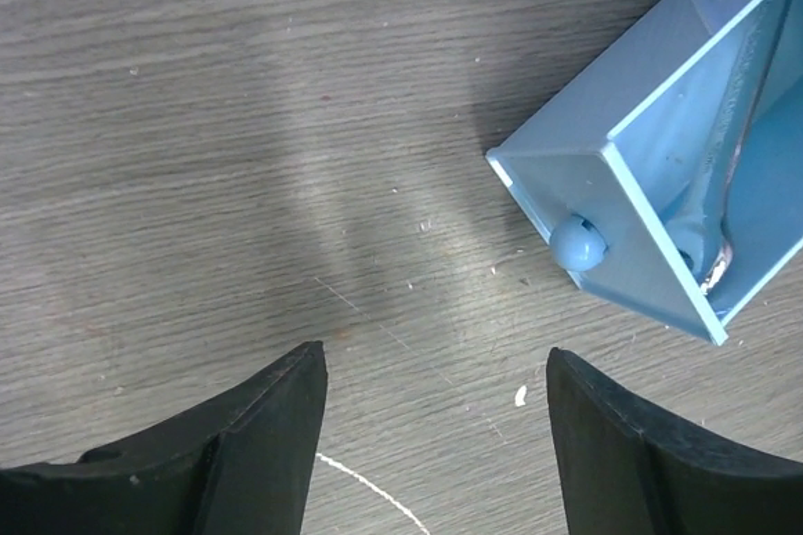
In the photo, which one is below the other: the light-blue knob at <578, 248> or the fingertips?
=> The fingertips
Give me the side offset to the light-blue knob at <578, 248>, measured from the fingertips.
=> 4.6 cm right
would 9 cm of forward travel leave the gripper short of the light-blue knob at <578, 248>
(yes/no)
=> No
